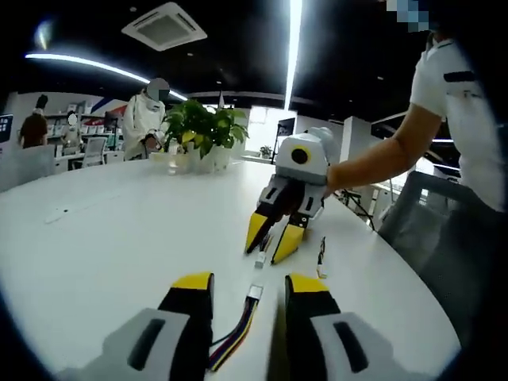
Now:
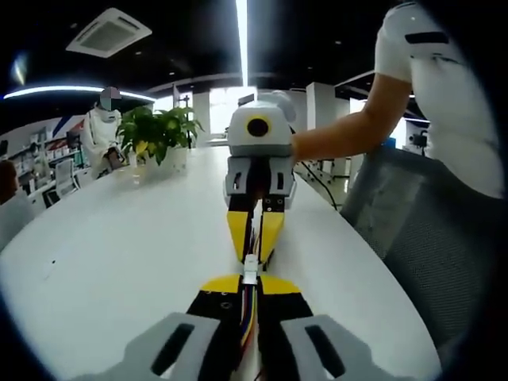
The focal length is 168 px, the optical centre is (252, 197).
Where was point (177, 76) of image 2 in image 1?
[222, 86]
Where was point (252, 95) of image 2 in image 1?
[291, 120]
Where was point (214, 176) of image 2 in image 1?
[254, 184]
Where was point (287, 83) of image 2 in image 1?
[327, 114]
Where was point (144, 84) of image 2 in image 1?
[190, 87]
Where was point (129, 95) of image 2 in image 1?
[174, 95]
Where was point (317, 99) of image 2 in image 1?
[353, 133]
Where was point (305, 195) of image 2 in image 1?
[343, 215]
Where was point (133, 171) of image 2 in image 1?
[171, 158]
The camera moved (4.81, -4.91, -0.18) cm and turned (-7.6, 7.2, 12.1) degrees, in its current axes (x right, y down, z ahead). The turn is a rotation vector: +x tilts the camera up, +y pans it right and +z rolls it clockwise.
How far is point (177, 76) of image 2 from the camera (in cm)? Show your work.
Match in image 1: (222, 86)
Lens distortion: too large to triangulate
Depth by eye: about 362.1 cm
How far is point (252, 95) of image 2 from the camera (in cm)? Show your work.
Match in image 1: (291, 120)
Lens distortion: too large to triangulate
Depth by eye: about 258.3 cm
